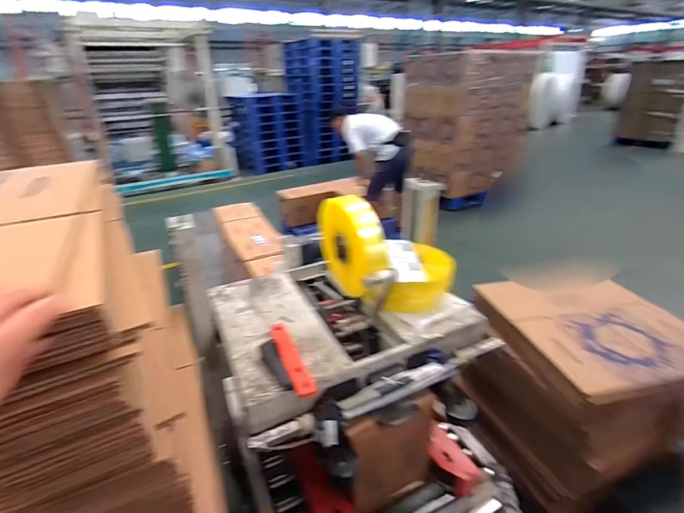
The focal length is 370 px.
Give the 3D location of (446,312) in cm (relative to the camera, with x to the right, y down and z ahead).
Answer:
(29.6, 16.1, 106.0)

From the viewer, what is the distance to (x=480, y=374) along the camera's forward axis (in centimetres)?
153.1

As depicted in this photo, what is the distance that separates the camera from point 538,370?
1.27 meters

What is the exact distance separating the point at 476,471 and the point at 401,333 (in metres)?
0.49

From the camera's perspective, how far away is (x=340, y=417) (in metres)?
0.81

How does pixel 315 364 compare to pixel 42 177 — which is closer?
pixel 42 177

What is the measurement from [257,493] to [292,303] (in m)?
0.57

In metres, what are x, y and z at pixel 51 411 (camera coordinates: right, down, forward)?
(-0.275, 0.147, 0.351)

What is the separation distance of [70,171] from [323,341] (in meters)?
0.68

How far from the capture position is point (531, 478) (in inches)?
54.75

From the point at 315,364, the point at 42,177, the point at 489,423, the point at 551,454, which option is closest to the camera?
the point at 42,177

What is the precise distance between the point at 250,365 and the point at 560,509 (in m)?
1.20

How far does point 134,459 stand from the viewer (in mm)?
430

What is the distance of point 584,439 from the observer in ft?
3.72

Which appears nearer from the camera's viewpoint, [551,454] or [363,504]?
[363,504]

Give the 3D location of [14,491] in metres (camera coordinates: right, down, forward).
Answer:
(-0.323, 0.232, 0.367)

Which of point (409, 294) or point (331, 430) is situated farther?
point (409, 294)

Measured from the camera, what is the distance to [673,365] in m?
1.23

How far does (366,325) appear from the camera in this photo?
1.09 m

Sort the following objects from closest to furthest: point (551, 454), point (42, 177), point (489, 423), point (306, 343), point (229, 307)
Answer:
1. point (42, 177)
2. point (306, 343)
3. point (229, 307)
4. point (551, 454)
5. point (489, 423)

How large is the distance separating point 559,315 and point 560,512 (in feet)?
2.21

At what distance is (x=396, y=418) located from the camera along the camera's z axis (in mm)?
924

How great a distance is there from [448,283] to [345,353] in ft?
1.37
